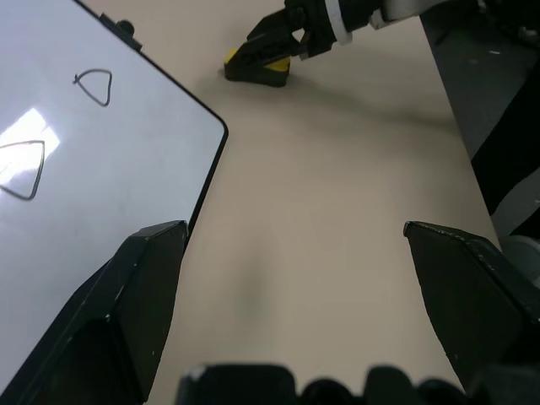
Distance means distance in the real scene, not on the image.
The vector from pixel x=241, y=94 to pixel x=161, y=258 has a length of 30.2 cm.
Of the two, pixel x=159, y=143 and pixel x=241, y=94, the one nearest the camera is pixel x=159, y=143.
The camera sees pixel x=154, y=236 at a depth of 7.8 cm.
